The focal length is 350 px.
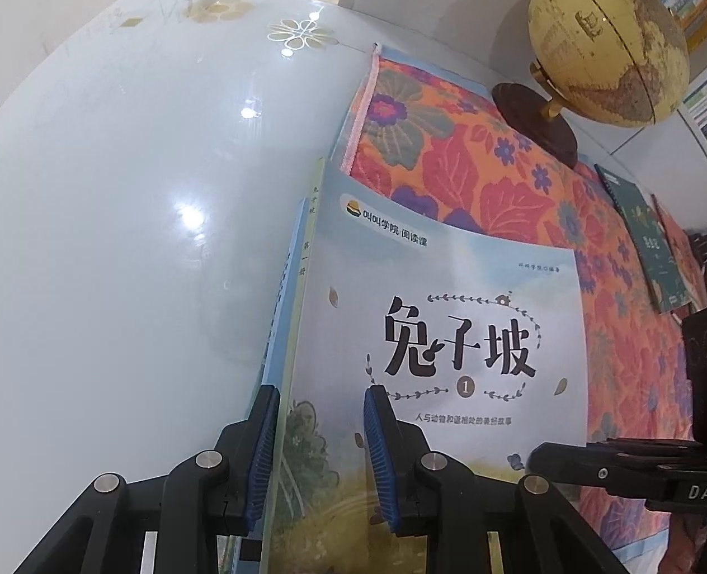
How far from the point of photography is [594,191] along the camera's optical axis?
0.34m

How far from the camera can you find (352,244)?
155 mm

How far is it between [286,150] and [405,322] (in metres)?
0.15

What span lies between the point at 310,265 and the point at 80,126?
0.770 feet

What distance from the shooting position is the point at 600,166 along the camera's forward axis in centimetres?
38.5

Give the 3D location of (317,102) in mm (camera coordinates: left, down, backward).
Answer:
(26, -153, -254)

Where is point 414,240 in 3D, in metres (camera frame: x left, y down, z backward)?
(-0.031, -0.023, -0.171)

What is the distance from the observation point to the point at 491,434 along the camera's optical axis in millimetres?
156

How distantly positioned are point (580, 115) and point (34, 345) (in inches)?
21.43

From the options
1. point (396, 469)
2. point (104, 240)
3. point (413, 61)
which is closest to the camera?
point (396, 469)

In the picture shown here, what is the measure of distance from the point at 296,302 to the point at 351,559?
0.11 metres

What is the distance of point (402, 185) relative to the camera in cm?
22.9

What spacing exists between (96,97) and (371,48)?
28.2 cm

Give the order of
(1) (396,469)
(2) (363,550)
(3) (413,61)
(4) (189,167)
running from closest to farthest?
(1) (396,469) → (2) (363,550) → (4) (189,167) → (3) (413,61)

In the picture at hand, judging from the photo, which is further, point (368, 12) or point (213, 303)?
point (368, 12)

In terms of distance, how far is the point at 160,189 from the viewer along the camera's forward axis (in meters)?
0.19

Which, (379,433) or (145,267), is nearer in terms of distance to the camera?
(379,433)

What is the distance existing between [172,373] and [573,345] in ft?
0.79

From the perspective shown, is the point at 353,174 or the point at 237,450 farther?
the point at 353,174

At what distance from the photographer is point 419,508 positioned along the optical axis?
0.212 feet

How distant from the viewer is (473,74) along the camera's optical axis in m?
0.36

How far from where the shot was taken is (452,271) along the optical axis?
0.18 metres

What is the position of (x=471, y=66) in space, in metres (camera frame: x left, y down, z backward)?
(-0.164, -0.294, -0.371)
